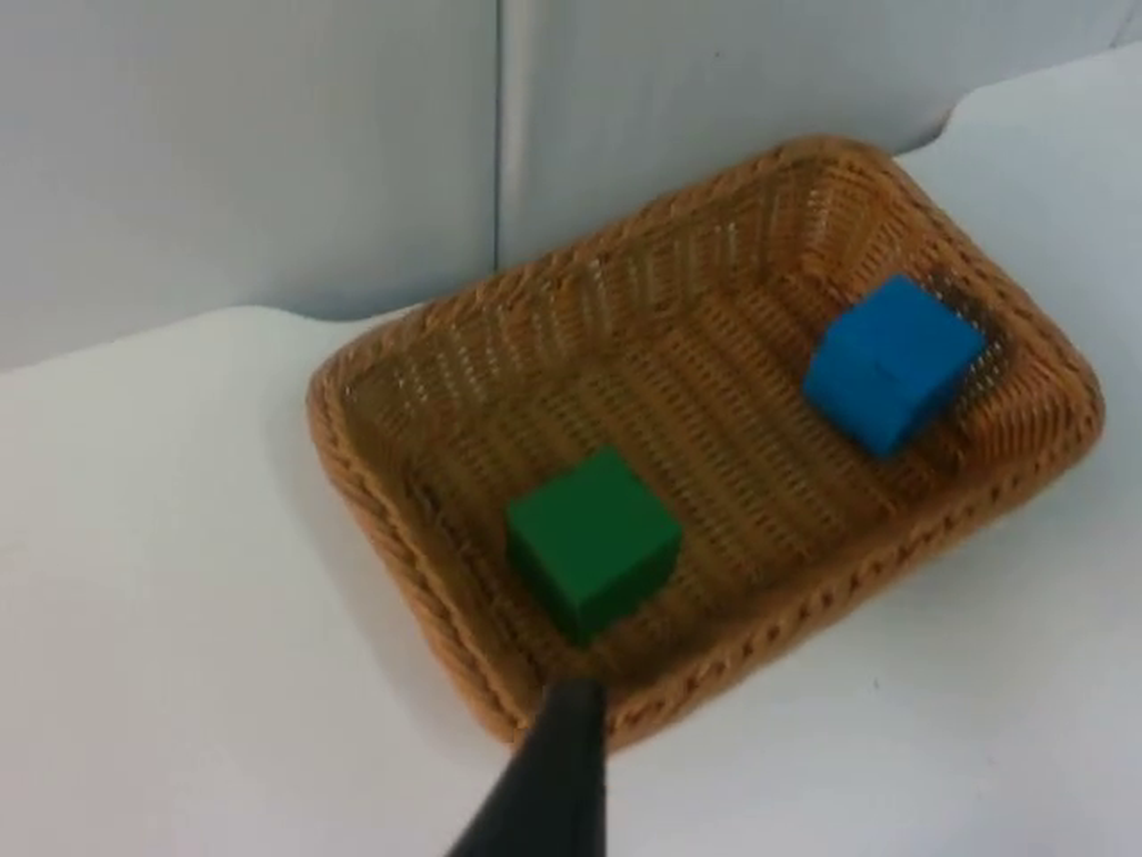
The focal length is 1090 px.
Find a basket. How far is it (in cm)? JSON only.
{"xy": [661, 338], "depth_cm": 51.5}
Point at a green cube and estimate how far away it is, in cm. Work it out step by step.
Position in the image: (593, 540)
Opposite edges: (530, 587), (654, 496)
Size in the image = √((654 - 530)² + (587 - 496)²) = 154 px
True size ≈ 5.9 cm
Depth = focal length × true size / size in the image = 1090 × 5.9 / 154 = 41.8 cm
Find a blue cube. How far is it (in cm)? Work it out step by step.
Position in the image: (889, 365)
Opposite edges: (842, 429), (937, 302)
Size in the image = √((937 - 842)² + (429 - 302)²) = 159 px
True size ≈ 6.7 cm
Depth = focal length × true size / size in the image = 1090 × 6.7 / 159 = 45.9 cm
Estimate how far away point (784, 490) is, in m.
0.48
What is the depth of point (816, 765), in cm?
43.4
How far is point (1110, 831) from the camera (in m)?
0.43
